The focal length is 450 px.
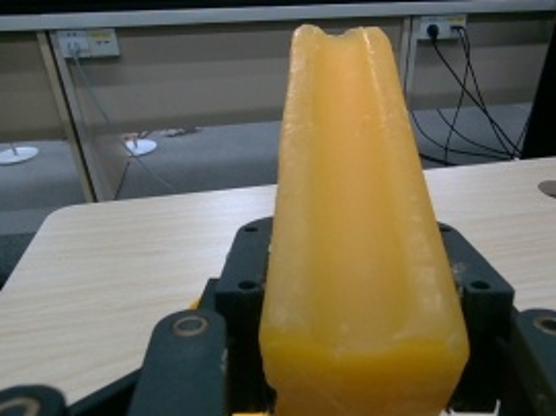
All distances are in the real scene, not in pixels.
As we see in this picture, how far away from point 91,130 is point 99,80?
0.175m

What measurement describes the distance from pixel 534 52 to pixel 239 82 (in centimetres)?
106.8

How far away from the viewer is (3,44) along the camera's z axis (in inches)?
54.60

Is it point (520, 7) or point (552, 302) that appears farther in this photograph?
point (520, 7)

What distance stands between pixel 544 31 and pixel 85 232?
5.573 feet

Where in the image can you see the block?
(355,242)

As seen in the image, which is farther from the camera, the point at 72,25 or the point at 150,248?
the point at 72,25

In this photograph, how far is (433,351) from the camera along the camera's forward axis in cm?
6.1

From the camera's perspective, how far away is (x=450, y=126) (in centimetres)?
173.1

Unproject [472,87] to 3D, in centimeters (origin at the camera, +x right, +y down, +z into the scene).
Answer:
(72.0, -44.7, 160.7)

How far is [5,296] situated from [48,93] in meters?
1.305

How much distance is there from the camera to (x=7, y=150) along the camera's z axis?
7.671 ft

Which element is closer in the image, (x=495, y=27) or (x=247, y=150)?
(x=495, y=27)

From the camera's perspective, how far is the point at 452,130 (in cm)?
178.8

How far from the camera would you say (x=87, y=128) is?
1.550m

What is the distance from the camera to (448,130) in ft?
6.030

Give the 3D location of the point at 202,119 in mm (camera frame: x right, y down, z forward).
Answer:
(-261, -305, 1579)

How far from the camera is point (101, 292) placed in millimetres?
358
